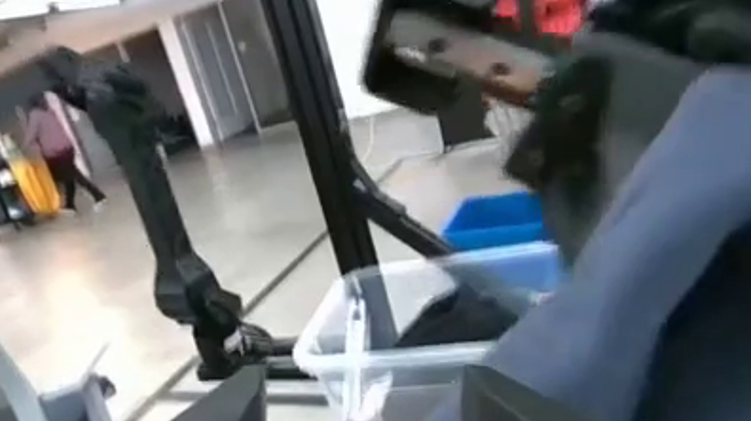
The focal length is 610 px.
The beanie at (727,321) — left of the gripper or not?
No.
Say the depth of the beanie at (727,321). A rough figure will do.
About 5in.
